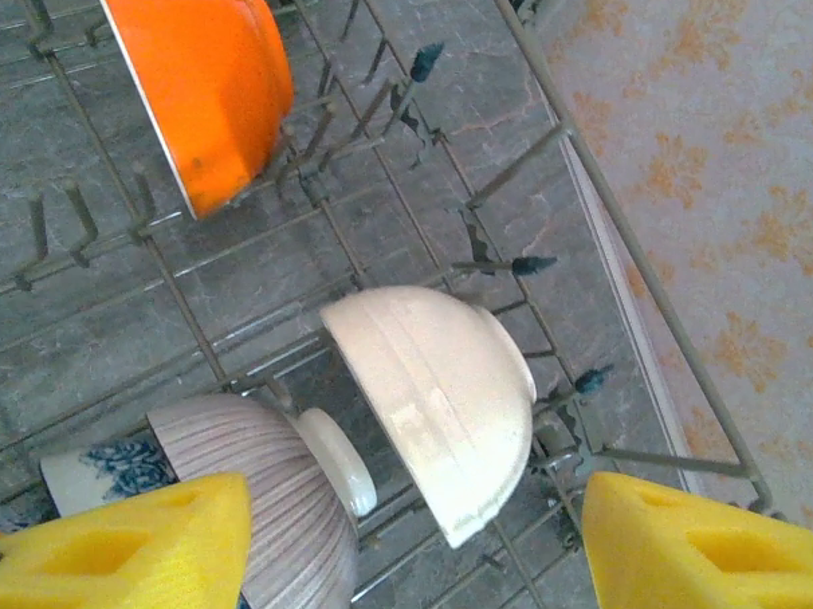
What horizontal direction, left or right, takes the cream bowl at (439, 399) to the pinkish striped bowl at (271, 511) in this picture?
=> Left.
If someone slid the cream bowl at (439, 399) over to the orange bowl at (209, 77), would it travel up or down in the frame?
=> Up.
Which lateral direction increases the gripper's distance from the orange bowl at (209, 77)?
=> Right.
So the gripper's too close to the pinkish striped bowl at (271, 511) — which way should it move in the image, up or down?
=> Up.
